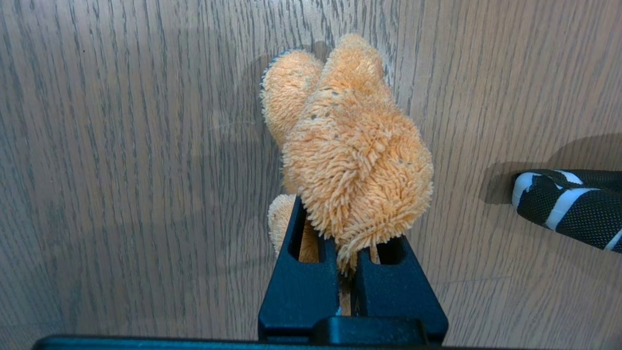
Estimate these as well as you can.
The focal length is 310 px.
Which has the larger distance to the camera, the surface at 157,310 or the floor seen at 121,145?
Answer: The surface at 157,310
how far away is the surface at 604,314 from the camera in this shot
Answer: Around 12.9 in
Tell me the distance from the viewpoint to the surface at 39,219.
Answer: Around 8.2 in
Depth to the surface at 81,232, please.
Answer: Around 8.5 in
